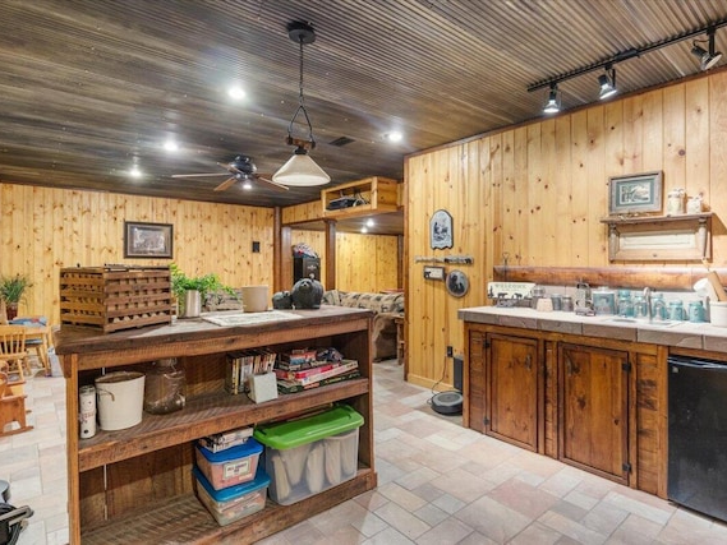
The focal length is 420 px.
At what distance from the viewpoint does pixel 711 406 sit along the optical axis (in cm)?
212

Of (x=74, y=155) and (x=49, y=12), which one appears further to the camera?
(x=74, y=155)

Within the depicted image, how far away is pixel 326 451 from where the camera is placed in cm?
223

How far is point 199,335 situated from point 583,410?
2.30m

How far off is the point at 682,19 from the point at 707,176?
1041 millimetres

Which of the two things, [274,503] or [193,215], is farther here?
[193,215]

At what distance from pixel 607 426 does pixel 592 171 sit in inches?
74.1

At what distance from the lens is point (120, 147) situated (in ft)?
14.1

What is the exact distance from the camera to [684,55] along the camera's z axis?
2.57 metres

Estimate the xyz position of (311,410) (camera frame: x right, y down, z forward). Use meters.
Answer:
(-0.29, 0.77, 2.34)

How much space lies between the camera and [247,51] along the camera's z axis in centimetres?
244

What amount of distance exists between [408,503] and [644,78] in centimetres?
312

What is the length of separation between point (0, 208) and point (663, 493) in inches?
311

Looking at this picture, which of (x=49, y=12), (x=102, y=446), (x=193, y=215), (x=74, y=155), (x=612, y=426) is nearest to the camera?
(x=102, y=446)

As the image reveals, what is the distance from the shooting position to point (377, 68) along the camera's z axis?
2.68 m

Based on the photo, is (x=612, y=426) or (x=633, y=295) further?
(x=633, y=295)

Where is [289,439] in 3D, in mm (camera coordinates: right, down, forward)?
(-357, 805, 2017)

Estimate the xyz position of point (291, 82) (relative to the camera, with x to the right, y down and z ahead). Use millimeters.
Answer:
(-489, -1297, 2860)

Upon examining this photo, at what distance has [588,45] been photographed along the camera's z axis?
2.47 meters

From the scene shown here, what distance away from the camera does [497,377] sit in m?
3.05

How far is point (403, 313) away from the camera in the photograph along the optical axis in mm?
5418

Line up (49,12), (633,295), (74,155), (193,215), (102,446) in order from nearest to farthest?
(102,446), (49,12), (633,295), (74,155), (193,215)

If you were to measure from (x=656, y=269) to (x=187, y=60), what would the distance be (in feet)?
11.1
